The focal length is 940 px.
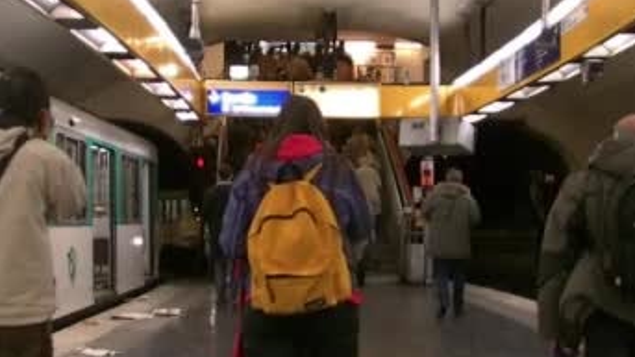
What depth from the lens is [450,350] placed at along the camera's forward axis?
7.92 metres

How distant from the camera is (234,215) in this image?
333 centimetres

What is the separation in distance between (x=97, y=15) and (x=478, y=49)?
10841 mm

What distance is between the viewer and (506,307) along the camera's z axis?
11.4 m

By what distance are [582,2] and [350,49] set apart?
46.1ft

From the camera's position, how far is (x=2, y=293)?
290 cm

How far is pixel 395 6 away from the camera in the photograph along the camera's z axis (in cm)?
1450

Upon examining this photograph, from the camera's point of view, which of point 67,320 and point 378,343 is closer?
point 378,343

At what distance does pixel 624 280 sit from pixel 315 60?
14.5 metres

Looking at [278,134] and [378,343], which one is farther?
[378,343]

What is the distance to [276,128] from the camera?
3.45m

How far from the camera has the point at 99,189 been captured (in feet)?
38.7

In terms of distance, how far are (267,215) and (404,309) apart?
8.31 meters

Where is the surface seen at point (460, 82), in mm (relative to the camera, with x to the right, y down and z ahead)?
(2051, -1385, 13505)

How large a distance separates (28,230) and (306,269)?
2.90ft

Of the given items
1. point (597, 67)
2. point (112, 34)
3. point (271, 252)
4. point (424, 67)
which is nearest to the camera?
point (271, 252)

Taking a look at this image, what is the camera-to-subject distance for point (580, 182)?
3.58 metres

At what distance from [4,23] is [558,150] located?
9516 mm

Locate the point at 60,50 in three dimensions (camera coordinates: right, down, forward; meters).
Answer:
(-2.77, -1.37, 10.11)

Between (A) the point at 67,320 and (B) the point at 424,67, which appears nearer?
(A) the point at 67,320

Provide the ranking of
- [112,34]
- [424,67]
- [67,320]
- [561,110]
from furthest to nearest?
1. [424,67]
2. [561,110]
3. [67,320]
4. [112,34]

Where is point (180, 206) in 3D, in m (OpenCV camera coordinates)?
(-2.77, 0.56, 19.11)

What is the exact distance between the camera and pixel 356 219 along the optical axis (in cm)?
328
